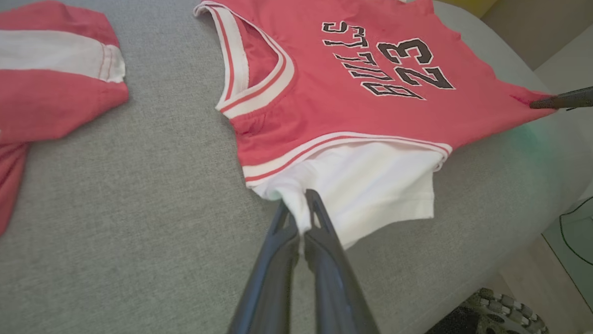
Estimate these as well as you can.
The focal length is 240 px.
Does point (61, 314) appear closer to the camera than point (307, 54) in this picture?
[1] Yes
[2] No
[1] Yes
I'd like to know which is nearer the camera: point (60, 320) or point (489, 22).
[1] point (60, 320)
[2] point (489, 22)
[1] point (60, 320)
Need the closer of point (529, 124) and point (403, 68) to the camera.
[1] point (403, 68)
[2] point (529, 124)
[1] point (403, 68)
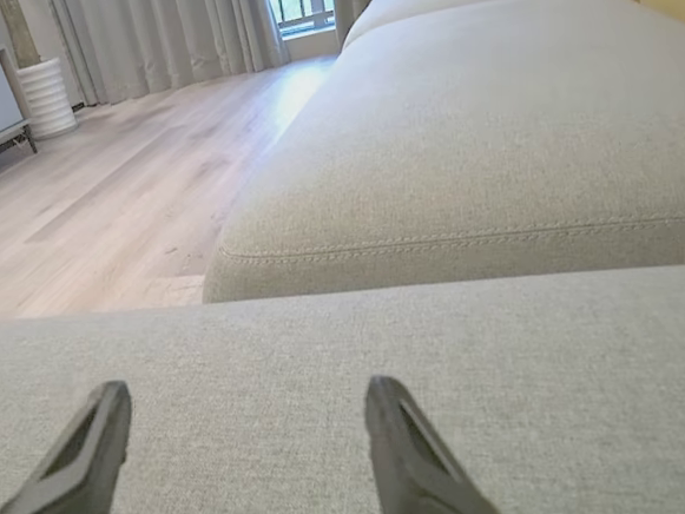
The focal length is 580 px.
Does point (31, 218) appear closer to the camera than point (74, 267) in this picture?
[1] No
[2] Yes
[1] No
I'd like to know which is nearer the camera: point (354, 67) or point (157, 337).
[1] point (157, 337)
[2] point (354, 67)
[1] point (157, 337)
Need the closer of point (170, 281) and point (56, 485) to the camera.
[1] point (56, 485)
[2] point (170, 281)
[1] point (56, 485)
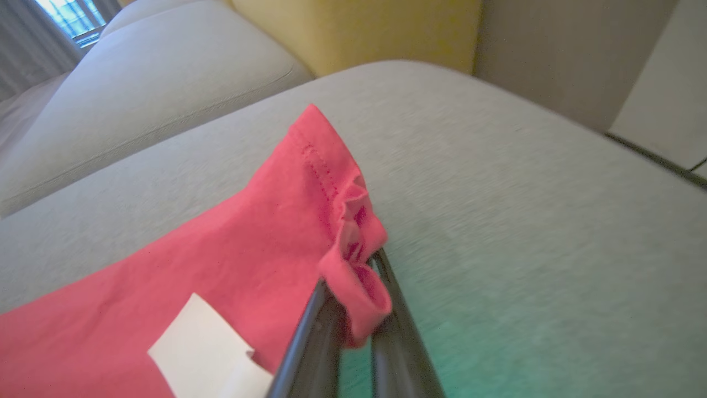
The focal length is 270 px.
Does point (96, 85) appear closer to the camera than point (504, 258) in this picture?
[1] No
[2] Yes
[1] No
I'd like to know which is nearer the camera: point (383, 156) or point (177, 163).
[1] point (383, 156)
[2] point (177, 163)
[1] point (383, 156)
Need the closer of point (127, 291) and point (450, 172) to the camera.
[1] point (127, 291)
[2] point (450, 172)
[1] point (127, 291)
